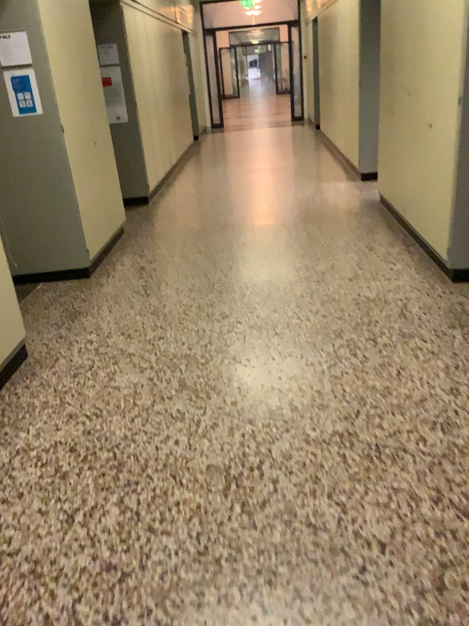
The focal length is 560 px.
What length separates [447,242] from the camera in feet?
11.8

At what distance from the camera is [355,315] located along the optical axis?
3.47 meters

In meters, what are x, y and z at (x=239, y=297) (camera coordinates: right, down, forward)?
(0.04, -0.11, 3.89)

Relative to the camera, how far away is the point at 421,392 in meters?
2.62

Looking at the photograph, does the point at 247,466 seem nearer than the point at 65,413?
Yes

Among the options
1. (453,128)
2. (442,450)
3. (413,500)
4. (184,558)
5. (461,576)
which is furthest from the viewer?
(453,128)

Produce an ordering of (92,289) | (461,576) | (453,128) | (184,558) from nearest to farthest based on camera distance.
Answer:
(461,576) → (184,558) → (453,128) → (92,289)

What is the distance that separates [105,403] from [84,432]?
24 cm

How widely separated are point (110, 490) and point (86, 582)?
429 millimetres

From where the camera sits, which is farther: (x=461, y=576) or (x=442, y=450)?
(x=442, y=450)

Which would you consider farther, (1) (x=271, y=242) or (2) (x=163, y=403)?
(1) (x=271, y=242)

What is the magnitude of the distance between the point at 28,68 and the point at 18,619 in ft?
11.3

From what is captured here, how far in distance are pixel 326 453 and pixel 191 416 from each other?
670mm

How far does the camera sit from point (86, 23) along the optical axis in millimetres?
4617

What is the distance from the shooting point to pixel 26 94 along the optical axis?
12.8 ft

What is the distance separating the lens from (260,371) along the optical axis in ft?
9.66

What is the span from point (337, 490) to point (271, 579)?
0.46m

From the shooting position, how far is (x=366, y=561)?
178cm

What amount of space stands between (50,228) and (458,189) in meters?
2.91

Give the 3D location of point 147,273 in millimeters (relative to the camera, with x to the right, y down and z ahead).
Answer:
(-701, -315, 4495)

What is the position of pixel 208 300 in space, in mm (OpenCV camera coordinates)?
(-184, -89, 3885)

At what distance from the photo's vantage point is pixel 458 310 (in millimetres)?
3419

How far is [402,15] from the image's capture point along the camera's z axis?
4.37m
